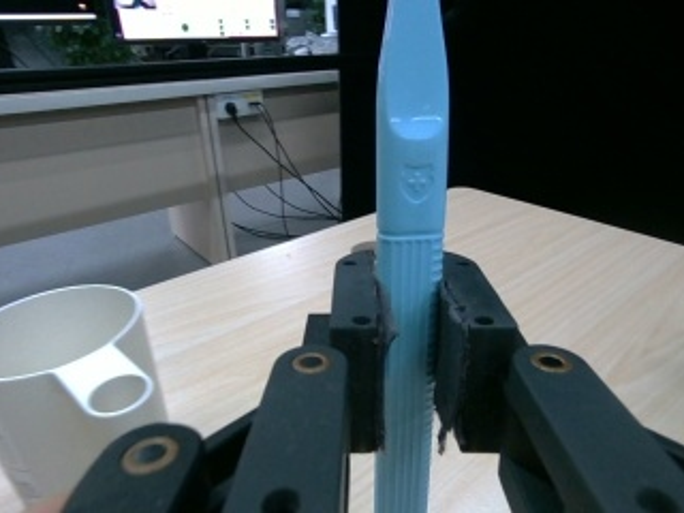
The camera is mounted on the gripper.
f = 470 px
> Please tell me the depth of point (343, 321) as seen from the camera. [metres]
0.080 metres
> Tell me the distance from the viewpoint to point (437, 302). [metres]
0.092 metres
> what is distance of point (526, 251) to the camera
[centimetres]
48.1 centimetres
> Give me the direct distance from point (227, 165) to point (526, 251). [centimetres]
140.9 centimetres
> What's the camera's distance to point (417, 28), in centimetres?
7.8 centimetres
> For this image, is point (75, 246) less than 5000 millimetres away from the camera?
Yes
